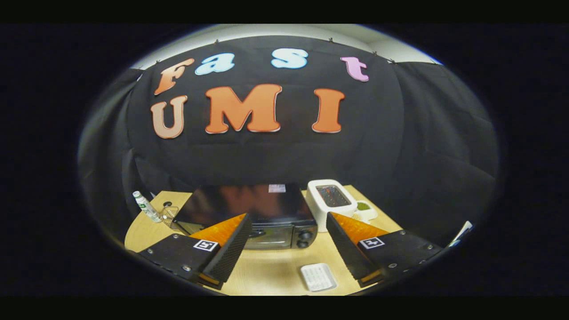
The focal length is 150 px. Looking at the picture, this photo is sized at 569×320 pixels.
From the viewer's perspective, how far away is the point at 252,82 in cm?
58.8

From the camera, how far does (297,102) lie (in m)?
0.651

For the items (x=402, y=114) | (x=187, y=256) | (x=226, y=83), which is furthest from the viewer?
(x=402, y=114)

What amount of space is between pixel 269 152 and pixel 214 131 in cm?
31.4

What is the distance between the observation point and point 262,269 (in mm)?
319

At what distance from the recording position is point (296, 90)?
625 millimetres

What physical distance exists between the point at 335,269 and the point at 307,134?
685 mm

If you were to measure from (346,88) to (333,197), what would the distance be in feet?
2.128

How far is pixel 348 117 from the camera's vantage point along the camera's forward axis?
706 millimetres

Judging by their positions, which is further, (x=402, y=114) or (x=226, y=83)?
(x=402, y=114)

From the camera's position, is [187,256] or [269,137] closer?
[187,256]

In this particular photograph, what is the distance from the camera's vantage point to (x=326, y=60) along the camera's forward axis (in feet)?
1.866

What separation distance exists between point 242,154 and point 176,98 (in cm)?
56.9

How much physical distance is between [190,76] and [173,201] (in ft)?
2.684

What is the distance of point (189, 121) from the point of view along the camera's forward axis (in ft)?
2.031

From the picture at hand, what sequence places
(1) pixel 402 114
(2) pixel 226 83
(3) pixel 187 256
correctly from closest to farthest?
(3) pixel 187 256, (2) pixel 226 83, (1) pixel 402 114

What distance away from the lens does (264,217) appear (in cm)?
34.3

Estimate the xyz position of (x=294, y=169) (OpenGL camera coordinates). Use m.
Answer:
(0.036, -0.020, -0.788)

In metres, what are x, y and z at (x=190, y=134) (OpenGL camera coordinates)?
(-0.536, 0.195, -0.649)

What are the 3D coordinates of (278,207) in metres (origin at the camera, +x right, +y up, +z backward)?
(-0.029, -0.133, -0.387)

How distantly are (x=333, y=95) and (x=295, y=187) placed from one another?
1.856 ft

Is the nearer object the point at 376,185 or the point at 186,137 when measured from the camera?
the point at 186,137

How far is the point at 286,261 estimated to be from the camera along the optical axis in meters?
0.354
